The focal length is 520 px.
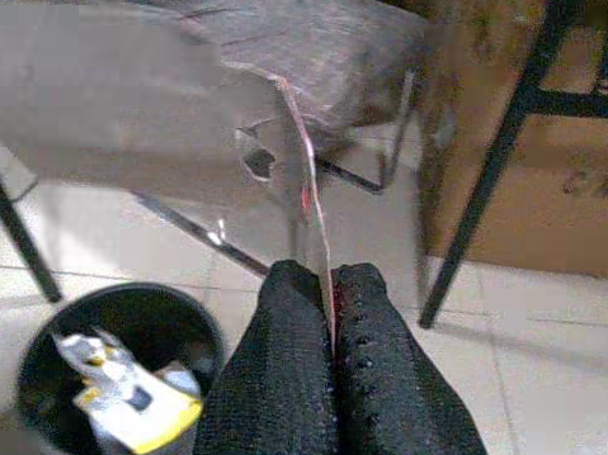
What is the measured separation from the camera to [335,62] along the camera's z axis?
0.786 metres

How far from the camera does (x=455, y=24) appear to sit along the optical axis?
107.7cm

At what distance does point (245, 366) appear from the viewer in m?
0.066

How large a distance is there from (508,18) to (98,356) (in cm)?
73.6

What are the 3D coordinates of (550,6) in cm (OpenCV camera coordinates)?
(26.7, -24.0, 58.1)

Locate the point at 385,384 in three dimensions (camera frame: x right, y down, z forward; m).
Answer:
(0.010, 0.019, 0.063)

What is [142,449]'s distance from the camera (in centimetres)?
61.0

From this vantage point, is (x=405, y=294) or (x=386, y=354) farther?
(x=405, y=294)

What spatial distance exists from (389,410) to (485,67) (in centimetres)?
86.8

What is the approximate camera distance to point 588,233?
95.5cm

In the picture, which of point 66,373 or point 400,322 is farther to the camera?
point 66,373

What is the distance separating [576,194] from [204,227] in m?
0.697

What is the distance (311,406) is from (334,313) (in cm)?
2.2

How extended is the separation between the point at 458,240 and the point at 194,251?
514 millimetres

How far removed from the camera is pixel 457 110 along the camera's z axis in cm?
95.4

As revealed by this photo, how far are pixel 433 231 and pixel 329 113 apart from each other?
15.86 inches

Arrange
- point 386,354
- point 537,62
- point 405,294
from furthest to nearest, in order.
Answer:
1. point 405,294
2. point 537,62
3. point 386,354

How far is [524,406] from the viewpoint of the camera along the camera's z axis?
33.55 inches

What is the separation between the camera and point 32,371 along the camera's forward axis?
24.17 inches

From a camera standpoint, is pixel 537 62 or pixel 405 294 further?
pixel 405 294

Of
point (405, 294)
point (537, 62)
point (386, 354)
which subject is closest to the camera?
point (386, 354)

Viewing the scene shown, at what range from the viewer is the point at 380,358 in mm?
67

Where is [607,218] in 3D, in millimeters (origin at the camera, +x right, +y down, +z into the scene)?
(528, -15, 925)
